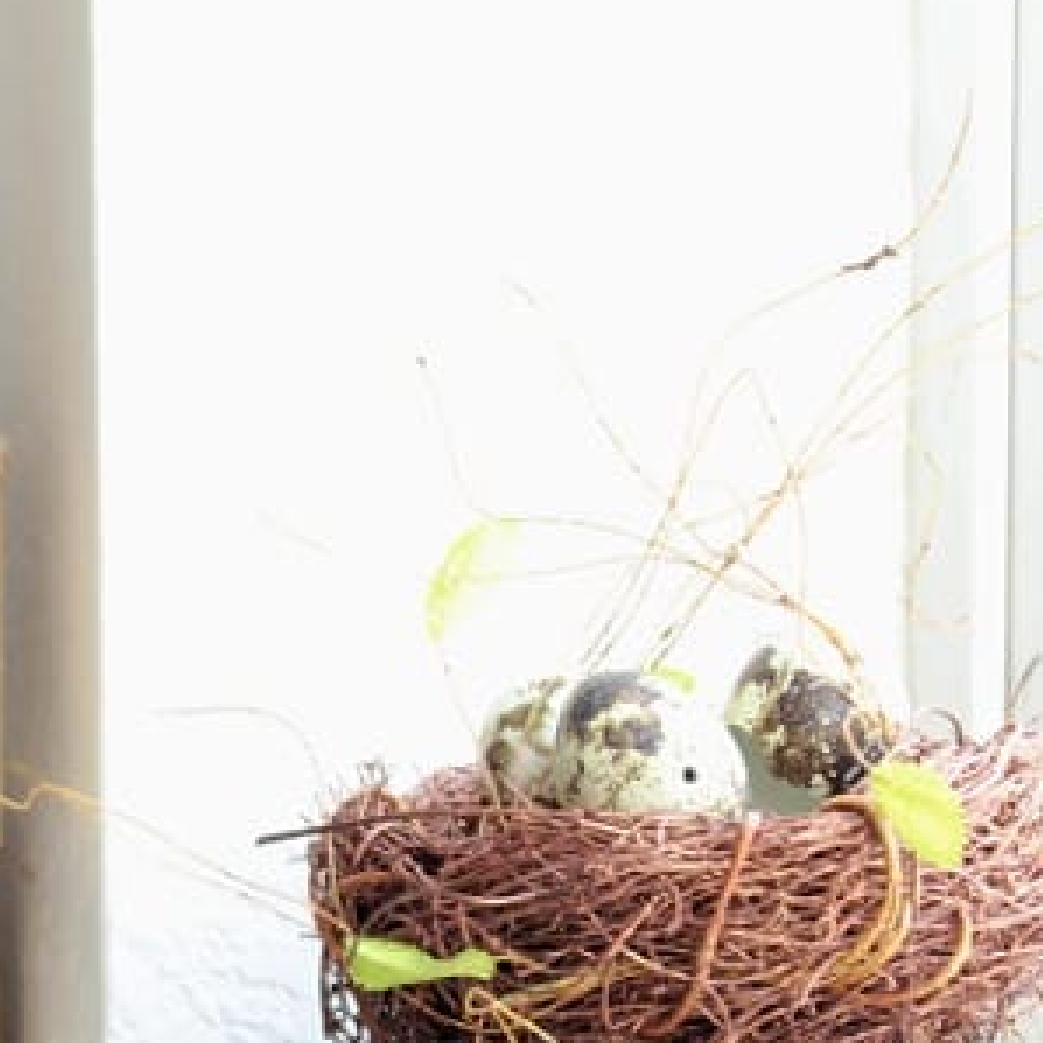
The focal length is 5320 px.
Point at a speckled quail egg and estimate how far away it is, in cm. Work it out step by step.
Pixel: (642, 750)
Endpoints: (558, 729), (743, 775)
Apparent size = sqrt((743 - 558)**2 + (775 - 729)**2) = 191 px
True size ~ 3.4 cm
Depth = focal length * true size / apparent size = 5320 * 3.4 / 191 = 94.7 cm
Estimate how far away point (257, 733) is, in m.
1.110
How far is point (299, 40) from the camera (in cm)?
109.8
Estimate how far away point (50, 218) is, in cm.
110.6
